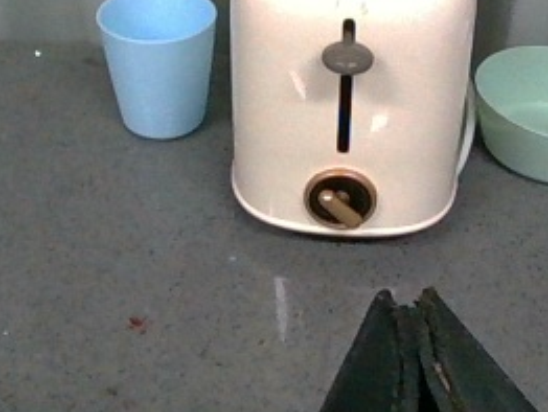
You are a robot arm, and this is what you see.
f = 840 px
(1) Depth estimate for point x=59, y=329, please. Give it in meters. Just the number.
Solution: 0.447
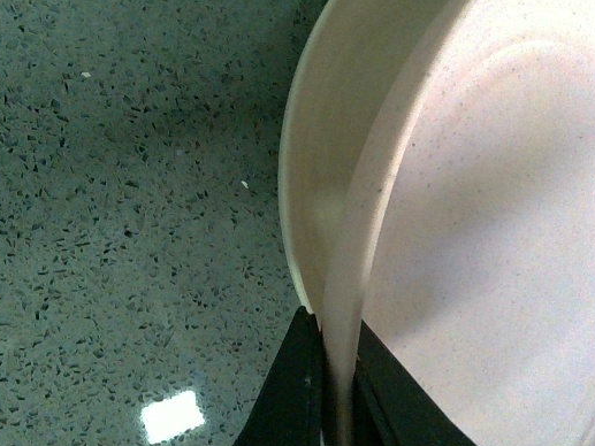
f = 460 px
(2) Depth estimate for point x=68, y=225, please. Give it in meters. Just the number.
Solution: 0.146
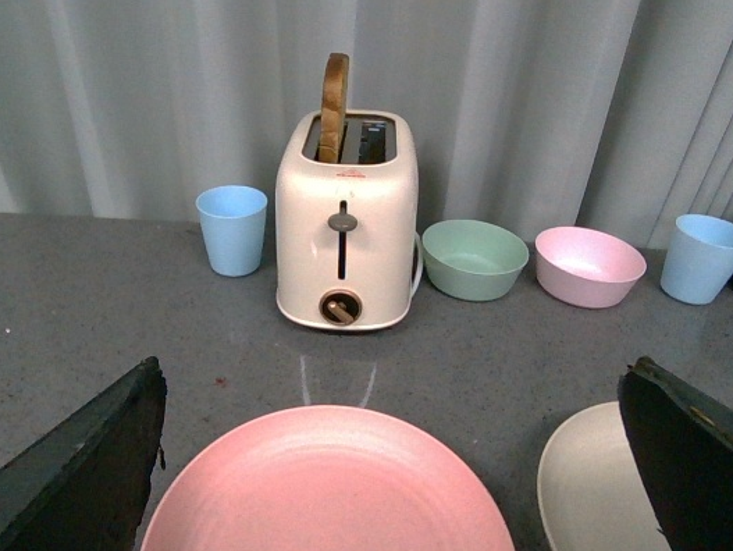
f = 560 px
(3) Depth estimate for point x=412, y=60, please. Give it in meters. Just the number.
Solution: 0.653
